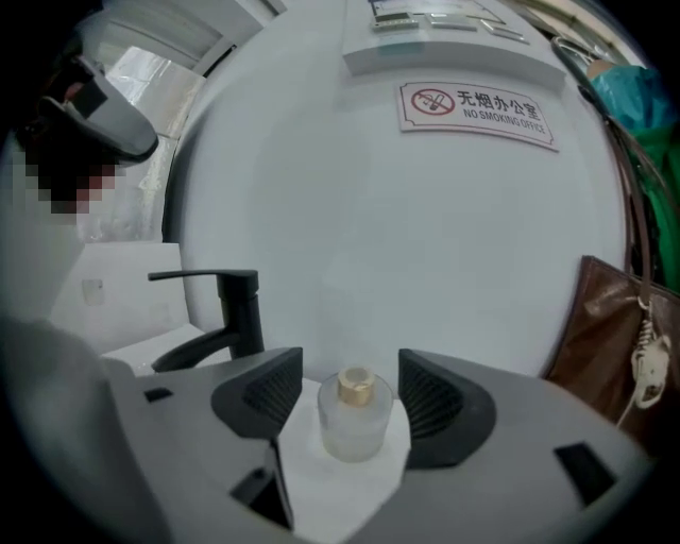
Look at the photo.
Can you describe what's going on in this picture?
A fisheye view looks past two grey gripper jaws with black ribbed pads toward a plain white wall with a sign in Chinese and English. Several items sit around the edges, including a black tap on the left, a brown bag on the right and part of another grey device at the upper left.
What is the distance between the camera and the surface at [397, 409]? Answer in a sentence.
I'd say 18.7 centimetres.
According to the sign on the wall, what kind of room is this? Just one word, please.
Office
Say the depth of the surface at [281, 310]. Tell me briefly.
Depth: 26.6 centimetres.
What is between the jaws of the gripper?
A small frosted bottle with a gold-coloured neck
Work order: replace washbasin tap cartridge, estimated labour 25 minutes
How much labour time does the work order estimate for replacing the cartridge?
The work order estimates 25 minutes of labour.
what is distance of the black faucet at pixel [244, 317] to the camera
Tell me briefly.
Estimated at 14.6 centimetres.
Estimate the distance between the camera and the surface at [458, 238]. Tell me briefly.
Close to 16.3 centimetres.
